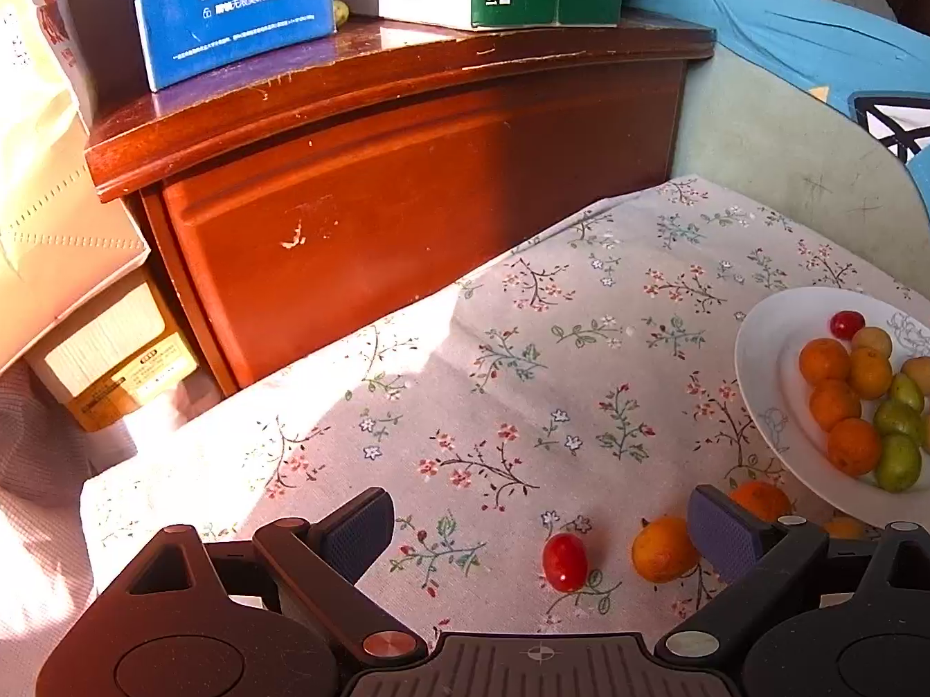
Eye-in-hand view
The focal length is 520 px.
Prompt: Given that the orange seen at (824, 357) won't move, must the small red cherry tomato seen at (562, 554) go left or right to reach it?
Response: right

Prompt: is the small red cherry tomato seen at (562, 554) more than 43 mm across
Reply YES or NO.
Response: NO

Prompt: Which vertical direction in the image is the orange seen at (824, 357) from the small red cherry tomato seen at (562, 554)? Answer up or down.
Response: up

